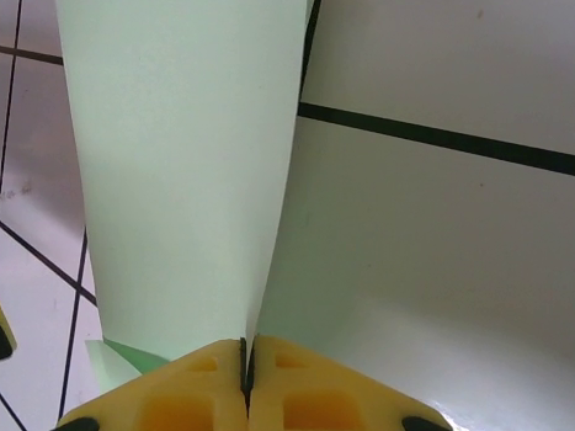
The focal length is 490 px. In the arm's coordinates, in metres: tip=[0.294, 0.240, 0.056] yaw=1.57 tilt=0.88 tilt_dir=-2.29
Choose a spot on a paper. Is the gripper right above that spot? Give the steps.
Paper: at (184, 40)
Spot straight below the gripper: (366, 326)
Error right in the image ~ -0.056 m
Error up in the image ~ 0.089 m
Image right, in the arm's axes = (cos(yaw), sin(yaw)) = (cos(1.57), sin(1.57)) = (0.001, 1.000)
Image up, in the arm's axes = (-sin(yaw), cos(yaw)) = (-1.000, 0.001)
Move = error right * image right + error up * image up = -0.056 * (0.001, 1.000) + 0.089 * (-1.000, 0.001) = (-0.089, -0.056) m
Target = tip + move = (0.294, 0.240) + (-0.089, -0.056) = (0.205, 0.184) m
Length of the move = sqrt((-0.089)**2 + (-0.056)**2) = 0.105 m
Lined up (within 0.02 m)? 0.105 >= 0.02, so no
